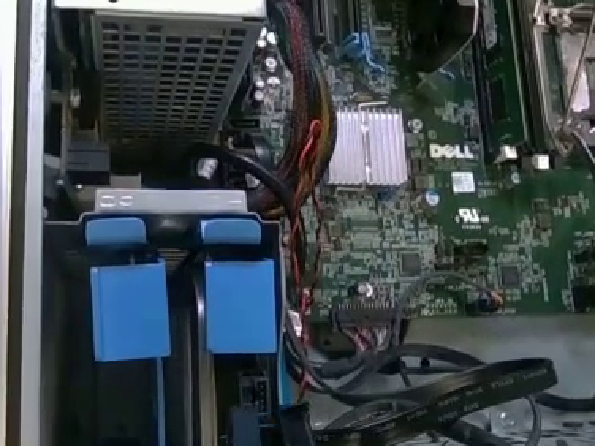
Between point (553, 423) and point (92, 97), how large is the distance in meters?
0.289

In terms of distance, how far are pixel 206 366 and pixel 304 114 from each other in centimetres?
13.3

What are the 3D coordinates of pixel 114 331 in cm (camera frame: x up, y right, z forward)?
(-3.0, -5.0, 16.6)

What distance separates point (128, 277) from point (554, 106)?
306 millimetres

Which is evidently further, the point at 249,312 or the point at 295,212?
the point at 295,212

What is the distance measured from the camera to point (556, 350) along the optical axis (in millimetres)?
373

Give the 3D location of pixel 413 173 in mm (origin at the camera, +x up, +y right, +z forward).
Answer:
(27, 62, 355)

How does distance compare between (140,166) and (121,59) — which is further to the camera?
(140,166)

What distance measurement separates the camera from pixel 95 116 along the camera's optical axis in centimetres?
21.2

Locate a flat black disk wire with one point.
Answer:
(454,385)

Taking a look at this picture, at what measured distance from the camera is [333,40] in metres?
0.359

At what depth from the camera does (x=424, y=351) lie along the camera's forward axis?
33.6cm

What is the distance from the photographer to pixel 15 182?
15.6 cm

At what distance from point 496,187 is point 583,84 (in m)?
0.089

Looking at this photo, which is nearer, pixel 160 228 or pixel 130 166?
pixel 160 228

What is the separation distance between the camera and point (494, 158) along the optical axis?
14.30 inches

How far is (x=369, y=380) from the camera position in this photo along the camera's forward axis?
0.330m

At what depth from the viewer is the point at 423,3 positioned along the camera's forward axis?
33.8 cm
